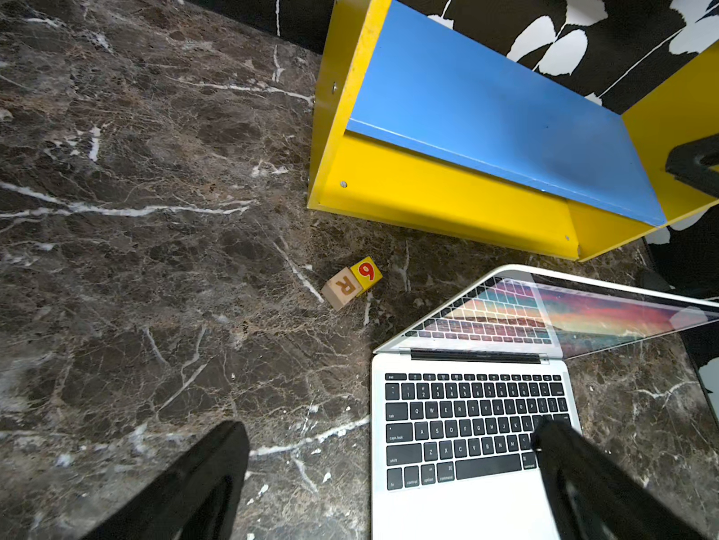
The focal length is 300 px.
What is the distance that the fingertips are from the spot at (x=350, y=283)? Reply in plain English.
Distance from the fingertips to the spot at (x=350, y=283): 24 cm.
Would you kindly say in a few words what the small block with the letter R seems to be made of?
It seems to be wood.
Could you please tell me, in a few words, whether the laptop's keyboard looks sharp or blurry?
It looks fairly sharp.
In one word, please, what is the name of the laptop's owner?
Unknown
